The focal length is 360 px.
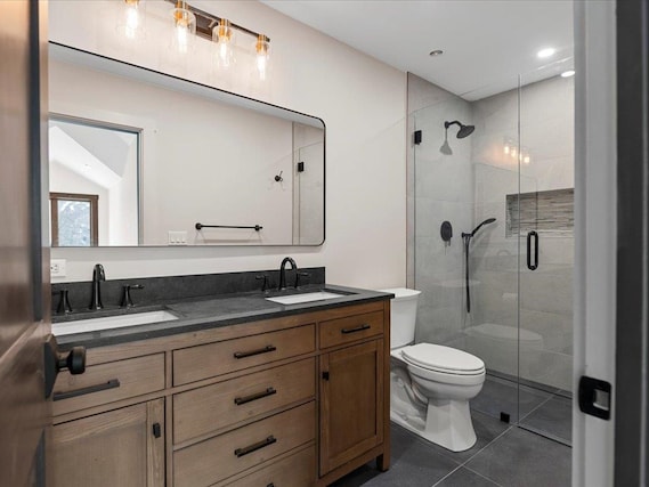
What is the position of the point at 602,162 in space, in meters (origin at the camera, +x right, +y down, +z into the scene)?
(0.39, -0.11, 0.50)

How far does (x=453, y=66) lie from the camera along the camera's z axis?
2.77 m

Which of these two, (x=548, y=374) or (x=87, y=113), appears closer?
(x=87, y=113)

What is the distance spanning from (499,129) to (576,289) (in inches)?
109

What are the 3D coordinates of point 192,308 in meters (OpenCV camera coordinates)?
(-0.57, 0.28, 1.56)

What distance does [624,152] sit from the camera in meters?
0.48

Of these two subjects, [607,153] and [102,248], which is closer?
[607,153]

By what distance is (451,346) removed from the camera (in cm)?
300

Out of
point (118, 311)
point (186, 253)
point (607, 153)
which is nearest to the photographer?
point (607, 153)

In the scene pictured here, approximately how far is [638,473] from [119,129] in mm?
1958

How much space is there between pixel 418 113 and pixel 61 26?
7.70 ft

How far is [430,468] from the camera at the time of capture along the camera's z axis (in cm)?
190

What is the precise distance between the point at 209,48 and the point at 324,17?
0.75 m

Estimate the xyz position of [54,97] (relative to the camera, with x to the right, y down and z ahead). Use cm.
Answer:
(-110, -59, 148)

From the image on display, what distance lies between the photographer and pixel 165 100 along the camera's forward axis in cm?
176

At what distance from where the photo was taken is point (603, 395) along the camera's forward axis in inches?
19.8

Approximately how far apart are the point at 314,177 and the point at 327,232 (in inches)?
14.3

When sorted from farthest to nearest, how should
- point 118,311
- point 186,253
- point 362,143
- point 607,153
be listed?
point 362,143 → point 186,253 → point 118,311 → point 607,153

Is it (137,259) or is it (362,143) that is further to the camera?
(362,143)

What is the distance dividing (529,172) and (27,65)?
2.93m

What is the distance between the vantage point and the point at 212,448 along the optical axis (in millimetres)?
1302

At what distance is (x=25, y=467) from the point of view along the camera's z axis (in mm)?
477

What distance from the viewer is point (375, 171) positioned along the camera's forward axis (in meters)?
2.64
